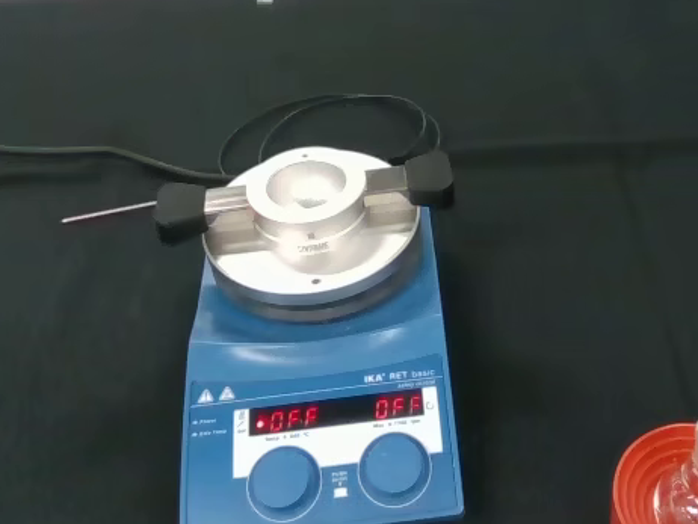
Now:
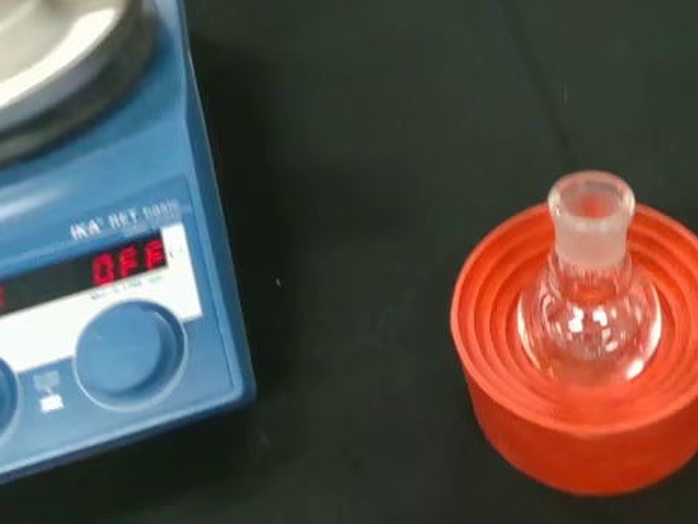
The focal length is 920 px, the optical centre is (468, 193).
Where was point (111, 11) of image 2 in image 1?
[404, 234]
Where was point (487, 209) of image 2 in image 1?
[625, 413]
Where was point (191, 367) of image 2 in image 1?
[431, 486]
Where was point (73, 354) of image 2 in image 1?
[358, 462]
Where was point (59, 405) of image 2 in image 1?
[345, 495]
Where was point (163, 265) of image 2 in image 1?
[421, 412]
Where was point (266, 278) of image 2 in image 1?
[468, 432]
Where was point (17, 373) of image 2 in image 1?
[321, 468]
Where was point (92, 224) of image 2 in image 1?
[379, 376]
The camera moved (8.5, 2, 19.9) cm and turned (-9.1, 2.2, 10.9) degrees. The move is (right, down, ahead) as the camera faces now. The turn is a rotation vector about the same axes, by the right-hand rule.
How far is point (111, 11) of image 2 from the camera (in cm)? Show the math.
Same point in image 1: (404, 234)
Lens distortion: small
With the camera's turn undone = (404, 234) rotated by (9.1, -2.2, -10.9) degrees = (363, 103)
Shift in x = 363 - 111 = 252 px
Pixels from centre = 363 - 468 = -105 px
Depth = (focal length · move right - pixels from centre · move ahead) / shift = (920 · 8.5 - (-105) · 19.9) / 252 = (7820 - (-2089.5)) / 252 = 9909.5 / 252 = 39.3 cm
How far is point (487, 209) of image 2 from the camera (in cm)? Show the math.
Same point in image 1: (625, 413)
Lens distortion: small
With the camera's turn undone = (625, 413) rotated by (9.1, -2.2, -10.9) degrees = (610, 234)
Shift in x = 610 - 487 = 123 px
Pixels from centre = 610 - 468 = 142 px
Depth = (focal length · move right - pixels from centre · move ahead) / shift = (920 · 8.5 - 142 · 19.9) / 123 = (7820 - 2825.8) / 123 = 4994.2 / 123 = 40.6 cm
